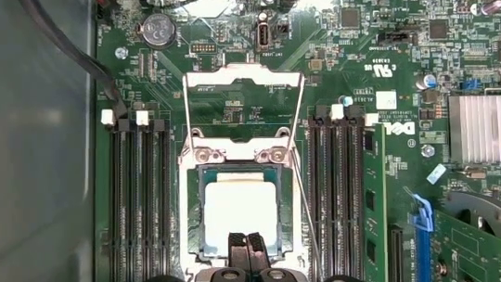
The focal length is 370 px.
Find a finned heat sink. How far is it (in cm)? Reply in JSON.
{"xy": [488, 128], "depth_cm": 22.5}
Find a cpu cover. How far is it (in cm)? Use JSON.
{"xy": [245, 72], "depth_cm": 18.0}
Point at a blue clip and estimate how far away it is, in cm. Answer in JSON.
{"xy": [421, 213], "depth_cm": 22.0}
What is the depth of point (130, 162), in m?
0.226
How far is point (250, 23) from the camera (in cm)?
23.5
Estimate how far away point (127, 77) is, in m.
0.232
